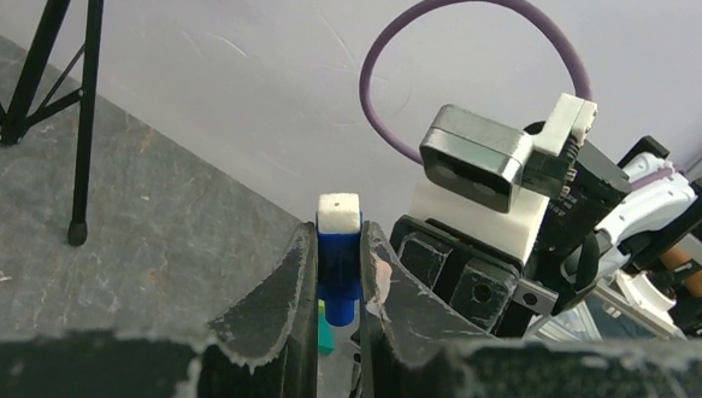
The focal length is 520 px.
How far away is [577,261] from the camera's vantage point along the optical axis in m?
0.34

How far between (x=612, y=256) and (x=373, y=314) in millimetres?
530

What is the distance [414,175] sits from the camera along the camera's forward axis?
0.80 m

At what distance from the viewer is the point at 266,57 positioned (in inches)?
29.13

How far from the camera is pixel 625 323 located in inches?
55.32

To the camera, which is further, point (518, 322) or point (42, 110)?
point (42, 110)

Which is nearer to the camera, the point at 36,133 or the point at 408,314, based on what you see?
the point at 408,314

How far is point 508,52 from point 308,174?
34.5cm

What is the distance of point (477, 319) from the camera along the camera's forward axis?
223mm

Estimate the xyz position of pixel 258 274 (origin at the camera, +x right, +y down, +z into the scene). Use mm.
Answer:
(-120, 96, 677)

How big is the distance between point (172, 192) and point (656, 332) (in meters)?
1.29

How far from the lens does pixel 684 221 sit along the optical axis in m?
0.51

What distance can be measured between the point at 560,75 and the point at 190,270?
55.1cm

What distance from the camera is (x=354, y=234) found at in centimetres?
13.0

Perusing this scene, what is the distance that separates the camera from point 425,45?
71.1 centimetres

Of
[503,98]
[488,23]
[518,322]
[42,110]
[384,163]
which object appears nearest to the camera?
[518,322]

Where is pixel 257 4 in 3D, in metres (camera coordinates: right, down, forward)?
(-0.131, -0.271, 0.708)

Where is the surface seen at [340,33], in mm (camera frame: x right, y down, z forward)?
(-15, -231, 714)

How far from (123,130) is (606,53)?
0.68 m

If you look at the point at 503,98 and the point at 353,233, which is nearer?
the point at 353,233

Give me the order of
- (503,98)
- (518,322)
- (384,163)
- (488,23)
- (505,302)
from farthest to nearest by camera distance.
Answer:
(384,163) → (503,98) → (488,23) → (518,322) → (505,302)

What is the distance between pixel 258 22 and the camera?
718mm

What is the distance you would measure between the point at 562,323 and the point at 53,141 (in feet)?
3.25
